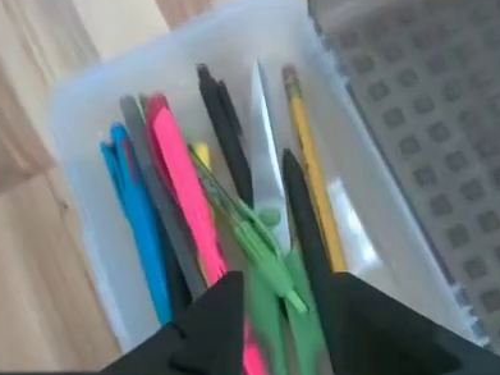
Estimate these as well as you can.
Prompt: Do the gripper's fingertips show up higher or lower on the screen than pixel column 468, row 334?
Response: In the picture, the gripper's fingertips appear higher than pixel column 468, row 334.

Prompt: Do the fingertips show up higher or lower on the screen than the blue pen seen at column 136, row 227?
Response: The fingertips are lower in the picture.

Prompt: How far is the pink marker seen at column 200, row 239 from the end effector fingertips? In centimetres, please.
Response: 8.1 centimetres from the fingertips.

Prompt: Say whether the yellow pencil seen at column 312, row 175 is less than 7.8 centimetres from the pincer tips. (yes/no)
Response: no

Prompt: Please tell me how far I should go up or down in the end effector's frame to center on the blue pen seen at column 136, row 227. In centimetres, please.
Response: It's 2.0 centimetres down.

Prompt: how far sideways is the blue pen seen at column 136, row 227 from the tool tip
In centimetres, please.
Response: Probably 6.6 centimetres to the left.

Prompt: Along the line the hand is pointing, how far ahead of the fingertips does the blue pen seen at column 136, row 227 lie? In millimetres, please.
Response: Around 92 millimetres forward.

